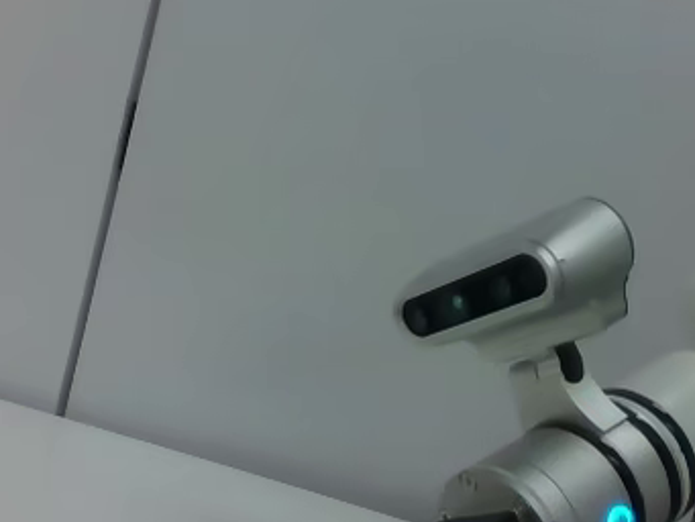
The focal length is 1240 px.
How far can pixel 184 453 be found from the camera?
2.512 feet

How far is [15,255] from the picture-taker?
2.457 feet

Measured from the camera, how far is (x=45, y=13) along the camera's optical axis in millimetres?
720

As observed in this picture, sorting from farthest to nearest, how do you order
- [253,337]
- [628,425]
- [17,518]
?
[253,337], [17,518], [628,425]

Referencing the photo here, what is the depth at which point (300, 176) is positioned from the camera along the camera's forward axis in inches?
28.83

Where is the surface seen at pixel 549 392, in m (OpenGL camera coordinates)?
(0.079, -0.052, -0.497)

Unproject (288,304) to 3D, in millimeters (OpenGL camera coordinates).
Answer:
(-35, -27, -748)

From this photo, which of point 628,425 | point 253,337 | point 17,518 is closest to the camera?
point 628,425

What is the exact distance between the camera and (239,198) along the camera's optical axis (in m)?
0.736

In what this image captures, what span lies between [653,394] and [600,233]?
76mm

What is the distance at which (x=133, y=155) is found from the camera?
28.89 inches

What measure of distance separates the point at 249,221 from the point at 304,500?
170 millimetres

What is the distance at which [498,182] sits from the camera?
72.9cm

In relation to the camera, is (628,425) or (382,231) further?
(382,231)

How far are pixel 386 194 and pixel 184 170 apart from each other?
12.0 centimetres

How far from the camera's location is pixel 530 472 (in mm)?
466

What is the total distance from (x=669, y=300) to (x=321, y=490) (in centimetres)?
23.5

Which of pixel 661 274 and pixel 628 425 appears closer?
pixel 628 425

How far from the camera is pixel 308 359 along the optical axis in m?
0.754

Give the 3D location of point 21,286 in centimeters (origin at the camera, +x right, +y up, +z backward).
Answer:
(-20.1, -1.6, -75.2)

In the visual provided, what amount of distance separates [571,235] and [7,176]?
396mm

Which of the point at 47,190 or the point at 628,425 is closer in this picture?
the point at 628,425

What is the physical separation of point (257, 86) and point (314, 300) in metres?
0.132
